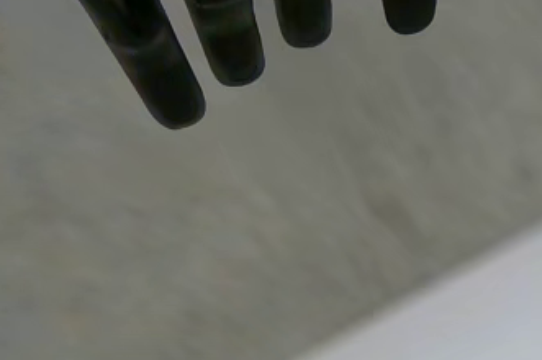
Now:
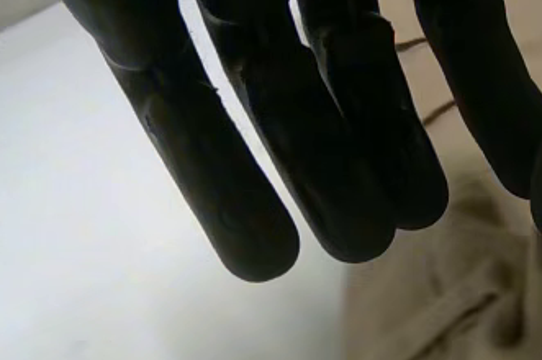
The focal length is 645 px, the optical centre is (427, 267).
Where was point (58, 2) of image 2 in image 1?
out of view
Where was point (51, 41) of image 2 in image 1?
out of view
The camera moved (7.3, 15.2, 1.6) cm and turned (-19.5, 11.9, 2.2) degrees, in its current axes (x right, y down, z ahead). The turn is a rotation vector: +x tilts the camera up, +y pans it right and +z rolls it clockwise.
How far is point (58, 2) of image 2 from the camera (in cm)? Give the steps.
Match in image 1: out of view, so can't triangulate
Estimated depth: about 64.9 cm
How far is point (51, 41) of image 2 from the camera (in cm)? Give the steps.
Match in image 1: out of view, so can't triangulate
Estimated depth: about 55.1 cm
